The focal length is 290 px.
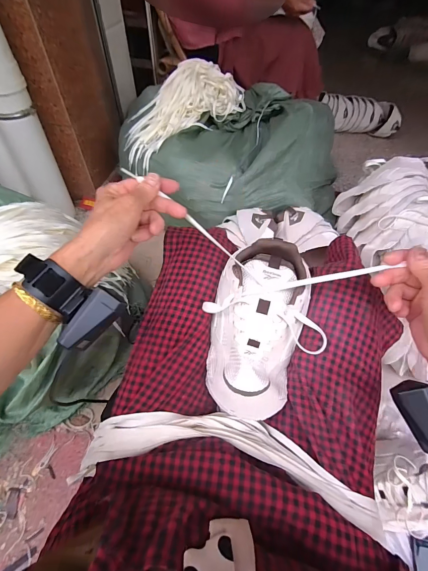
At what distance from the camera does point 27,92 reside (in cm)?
80.1

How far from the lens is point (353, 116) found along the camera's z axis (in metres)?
1.301

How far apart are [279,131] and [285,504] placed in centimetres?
79.5

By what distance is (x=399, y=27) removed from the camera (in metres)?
1.999

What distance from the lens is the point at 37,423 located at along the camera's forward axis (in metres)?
0.709

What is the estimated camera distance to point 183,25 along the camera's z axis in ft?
3.429

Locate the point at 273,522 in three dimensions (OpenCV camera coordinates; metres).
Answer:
(0.054, 0.214, 0.262)

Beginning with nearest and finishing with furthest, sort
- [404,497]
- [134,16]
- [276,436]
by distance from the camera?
1. [276,436]
2. [404,497]
3. [134,16]

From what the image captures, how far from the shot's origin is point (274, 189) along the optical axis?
80.8cm

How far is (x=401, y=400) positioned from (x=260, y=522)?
0.585 feet

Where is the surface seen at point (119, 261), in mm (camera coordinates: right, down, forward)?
(-107, -27, 328)

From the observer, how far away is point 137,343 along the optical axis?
40.4 cm

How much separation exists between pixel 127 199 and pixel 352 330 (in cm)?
31.3

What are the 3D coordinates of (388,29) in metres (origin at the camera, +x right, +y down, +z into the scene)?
(1.236, -1.805, 2.052)

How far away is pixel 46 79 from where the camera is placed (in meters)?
0.792

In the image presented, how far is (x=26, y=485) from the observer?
664 mm

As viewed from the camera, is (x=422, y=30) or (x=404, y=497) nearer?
(x=404, y=497)

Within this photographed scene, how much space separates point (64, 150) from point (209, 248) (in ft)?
2.649

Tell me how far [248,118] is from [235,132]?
5.8cm

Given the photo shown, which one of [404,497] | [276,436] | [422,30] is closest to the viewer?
[276,436]

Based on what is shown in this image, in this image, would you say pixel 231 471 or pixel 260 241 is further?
pixel 260 241

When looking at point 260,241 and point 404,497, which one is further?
point 404,497

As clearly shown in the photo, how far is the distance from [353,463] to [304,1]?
128.4cm
